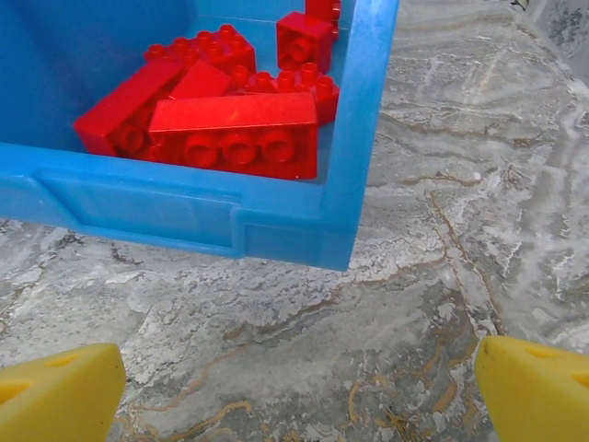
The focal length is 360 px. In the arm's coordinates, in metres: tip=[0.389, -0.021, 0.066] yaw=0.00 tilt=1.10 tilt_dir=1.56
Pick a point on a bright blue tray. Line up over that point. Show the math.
Bright blue tray: at (68, 51)
Going straight down, the gripper lands at: (298, 399)
Offset right in the picture: about -0.106 m
Offset up in the picture: about 0.136 m
Picture right, in the arm's axes = (cos(yaw), sin(yaw)) = (cos(0.00), sin(0.00)) = (1.000, 0.000)
Picture up, in the arm's axes = (-sin(yaw), cos(yaw)) = (0.000, 1.000)
Move = offset right * picture right + offset up * picture up = -0.106 * (1.000, 0.000) + 0.136 * (0.000, 1.000) = (-0.106, 0.136) m
New position = tip + move = (0.389, -0.021) + (-0.106, 0.136) = (0.283, 0.115) m
Distance to move = sqrt((-0.106)^2 + 0.136^2) = 0.172 m
Already lined up (within 0.02 m)? 0.172 >= 0.02, so no
